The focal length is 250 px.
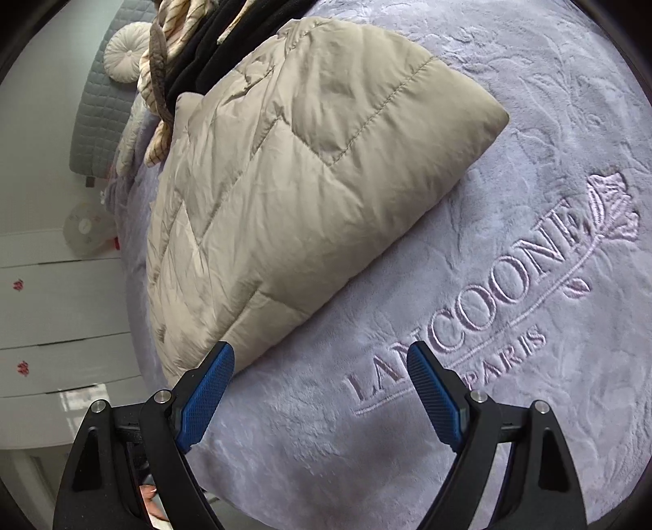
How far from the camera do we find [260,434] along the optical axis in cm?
28.3

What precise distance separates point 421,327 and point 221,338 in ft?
0.522

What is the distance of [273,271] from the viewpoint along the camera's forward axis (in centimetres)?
14.2

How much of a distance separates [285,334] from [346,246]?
0.315 feet

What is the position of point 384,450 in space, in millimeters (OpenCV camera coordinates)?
(52, 138, 163)

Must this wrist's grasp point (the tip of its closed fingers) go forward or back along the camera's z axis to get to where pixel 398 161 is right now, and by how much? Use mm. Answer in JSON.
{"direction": "back", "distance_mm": 31}

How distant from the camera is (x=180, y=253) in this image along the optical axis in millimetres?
205

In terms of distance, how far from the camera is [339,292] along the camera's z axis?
0.189 meters

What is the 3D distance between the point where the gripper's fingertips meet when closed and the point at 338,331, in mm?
65

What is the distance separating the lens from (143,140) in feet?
2.223

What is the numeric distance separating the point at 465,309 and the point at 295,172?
125mm

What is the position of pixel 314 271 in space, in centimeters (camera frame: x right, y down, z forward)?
(-0.3, -0.3, 13.6)

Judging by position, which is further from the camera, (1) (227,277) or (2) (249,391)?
(2) (249,391)

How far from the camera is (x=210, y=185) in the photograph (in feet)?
0.537

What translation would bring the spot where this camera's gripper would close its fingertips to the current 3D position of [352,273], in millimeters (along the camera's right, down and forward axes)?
(18, -39, 15)

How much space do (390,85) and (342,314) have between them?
156 millimetres

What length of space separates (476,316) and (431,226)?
0.204 ft

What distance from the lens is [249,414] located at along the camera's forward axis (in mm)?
296

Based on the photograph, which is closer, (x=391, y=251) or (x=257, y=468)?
(x=391, y=251)

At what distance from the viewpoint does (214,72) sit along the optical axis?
263mm

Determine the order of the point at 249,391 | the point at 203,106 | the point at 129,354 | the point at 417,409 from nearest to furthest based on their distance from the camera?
1. the point at 417,409
2. the point at 203,106
3. the point at 249,391
4. the point at 129,354

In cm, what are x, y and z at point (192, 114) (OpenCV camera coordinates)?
(-14.0, -18.1, 21.0)

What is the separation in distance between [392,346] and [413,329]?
0.066 feet

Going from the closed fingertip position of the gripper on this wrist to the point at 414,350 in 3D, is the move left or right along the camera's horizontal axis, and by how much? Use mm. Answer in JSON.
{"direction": "right", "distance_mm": 41}

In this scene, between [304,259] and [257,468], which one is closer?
[304,259]

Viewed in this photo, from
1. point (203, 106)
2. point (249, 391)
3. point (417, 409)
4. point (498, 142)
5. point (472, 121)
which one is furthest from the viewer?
point (249, 391)

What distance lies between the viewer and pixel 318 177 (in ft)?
0.382
